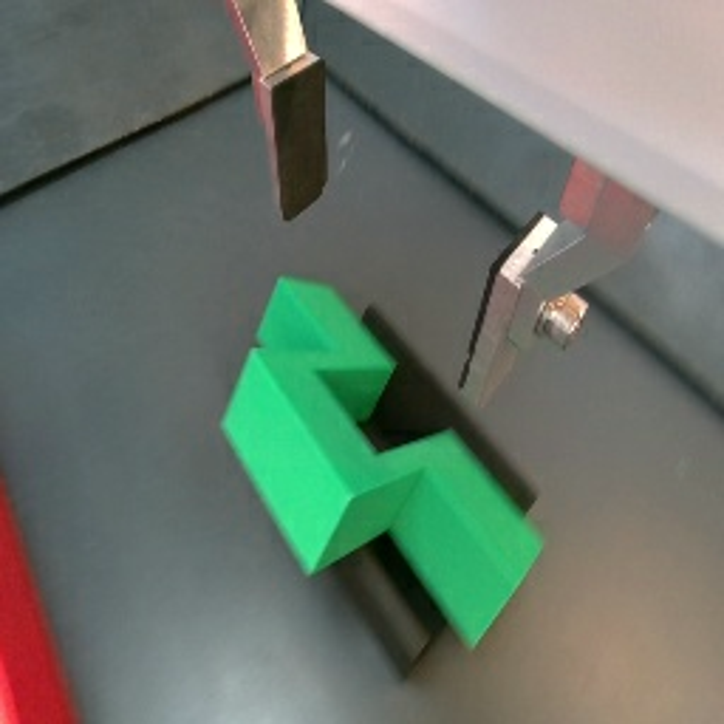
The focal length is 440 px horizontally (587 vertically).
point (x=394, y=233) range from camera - 13.7 inches
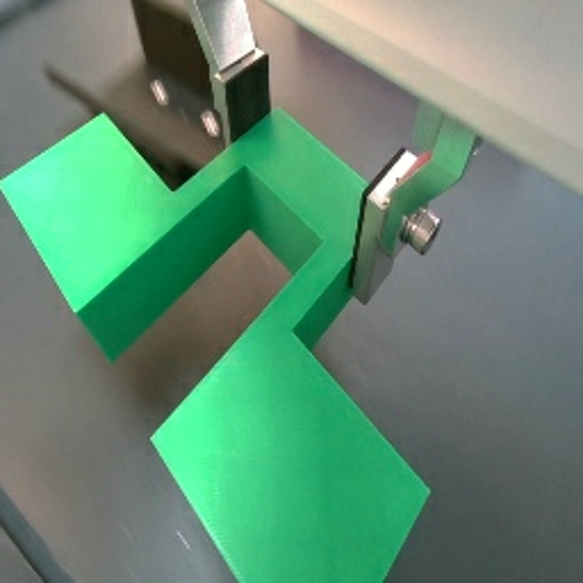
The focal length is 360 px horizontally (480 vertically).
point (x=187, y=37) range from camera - 10.0 inches
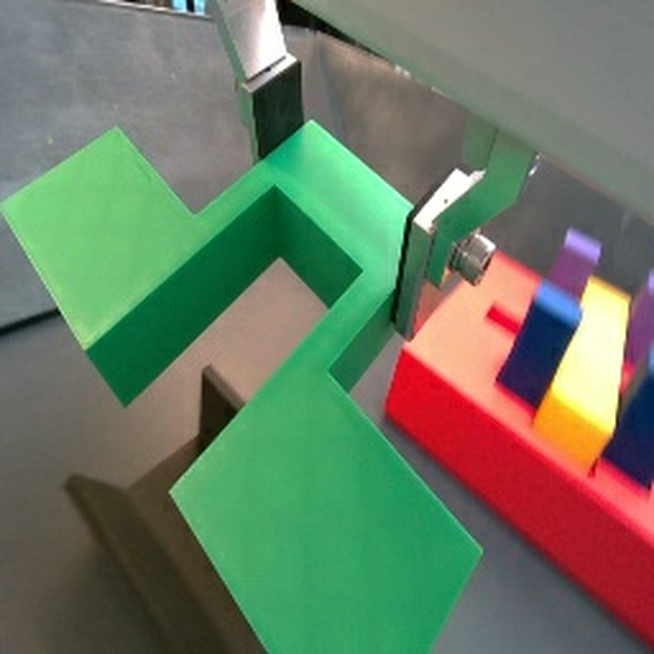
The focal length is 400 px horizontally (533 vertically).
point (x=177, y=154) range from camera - 15.9 inches
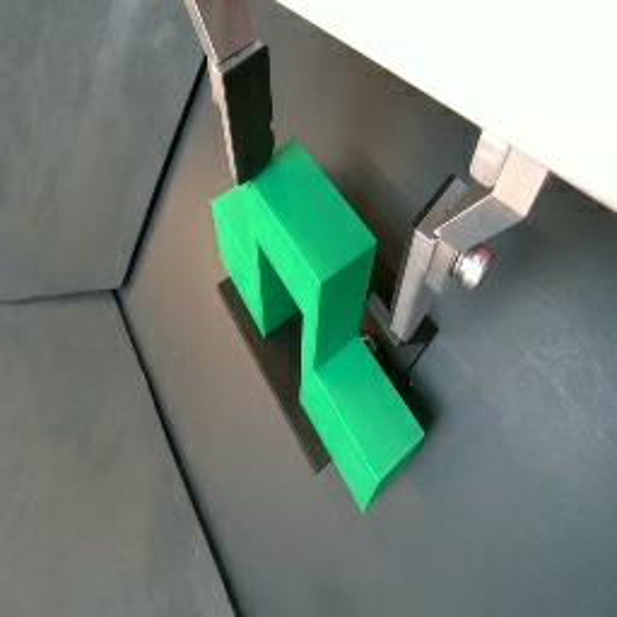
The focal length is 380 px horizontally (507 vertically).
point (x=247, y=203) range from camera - 7.2 inches
